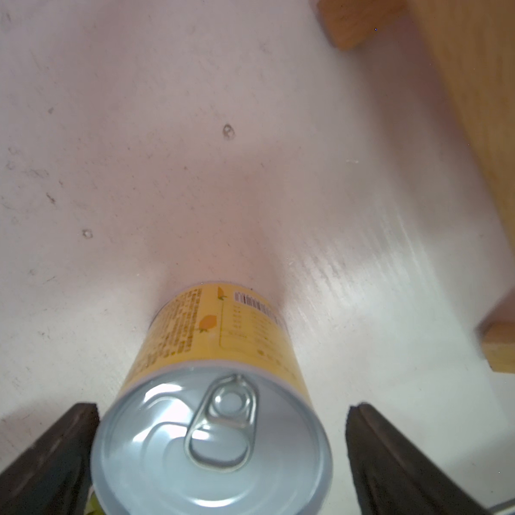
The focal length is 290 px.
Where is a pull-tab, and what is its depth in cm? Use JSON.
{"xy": [223, 424], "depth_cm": 9.0}
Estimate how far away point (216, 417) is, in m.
0.09
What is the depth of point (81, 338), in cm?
15.0
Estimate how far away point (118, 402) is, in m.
0.09
